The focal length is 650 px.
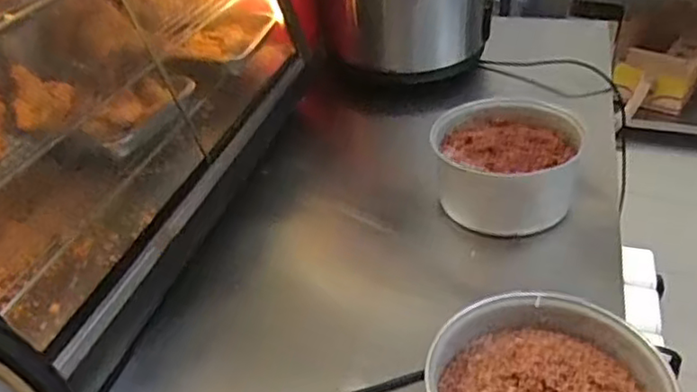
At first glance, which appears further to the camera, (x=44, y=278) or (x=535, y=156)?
(x=535, y=156)

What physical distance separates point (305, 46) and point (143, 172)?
0.535 metres

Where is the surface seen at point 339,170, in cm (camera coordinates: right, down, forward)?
(-2.2, -6.3, 159.6)

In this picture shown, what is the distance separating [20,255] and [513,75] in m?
1.090

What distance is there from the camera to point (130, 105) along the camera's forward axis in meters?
1.043

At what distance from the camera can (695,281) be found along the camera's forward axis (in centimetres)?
199.9

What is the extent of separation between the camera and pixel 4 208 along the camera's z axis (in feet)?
2.964

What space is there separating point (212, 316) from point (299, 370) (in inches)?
9.82

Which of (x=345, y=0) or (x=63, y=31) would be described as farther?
(x=345, y=0)

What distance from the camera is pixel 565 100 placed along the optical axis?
1484 mm

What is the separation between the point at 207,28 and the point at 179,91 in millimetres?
263

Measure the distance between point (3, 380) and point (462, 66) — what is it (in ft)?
4.016

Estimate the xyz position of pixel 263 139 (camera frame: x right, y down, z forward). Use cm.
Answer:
(-19.3, -12.8, 147.8)

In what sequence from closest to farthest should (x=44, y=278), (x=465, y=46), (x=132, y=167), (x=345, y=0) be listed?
(x=44, y=278), (x=132, y=167), (x=345, y=0), (x=465, y=46)

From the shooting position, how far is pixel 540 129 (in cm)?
106.7

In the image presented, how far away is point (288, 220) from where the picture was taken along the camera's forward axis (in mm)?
1593

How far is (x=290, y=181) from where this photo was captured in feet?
5.104

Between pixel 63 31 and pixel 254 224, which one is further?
pixel 254 224

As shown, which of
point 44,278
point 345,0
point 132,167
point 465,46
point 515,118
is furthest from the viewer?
point 465,46

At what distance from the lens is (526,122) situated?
3.530 feet

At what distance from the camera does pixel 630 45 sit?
228.8 centimetres

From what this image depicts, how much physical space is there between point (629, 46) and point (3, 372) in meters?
2.315

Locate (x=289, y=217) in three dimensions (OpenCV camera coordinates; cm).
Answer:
(-14.6, 5.2, 159.5)
